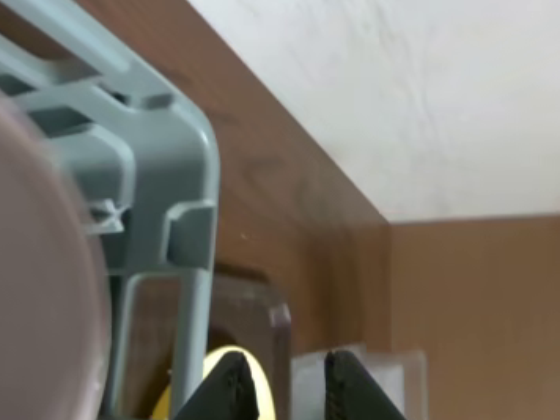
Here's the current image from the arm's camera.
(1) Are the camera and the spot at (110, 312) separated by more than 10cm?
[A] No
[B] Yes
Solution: [B]
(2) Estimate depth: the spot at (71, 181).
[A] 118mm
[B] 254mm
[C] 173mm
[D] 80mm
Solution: [B]
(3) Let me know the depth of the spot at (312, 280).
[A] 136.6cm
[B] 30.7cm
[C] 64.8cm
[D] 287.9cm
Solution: [C]
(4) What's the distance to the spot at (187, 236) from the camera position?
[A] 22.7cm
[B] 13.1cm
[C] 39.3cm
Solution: [A]
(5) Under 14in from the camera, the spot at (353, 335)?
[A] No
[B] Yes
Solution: [A]
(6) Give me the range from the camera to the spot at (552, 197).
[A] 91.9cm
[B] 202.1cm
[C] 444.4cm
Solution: [A]
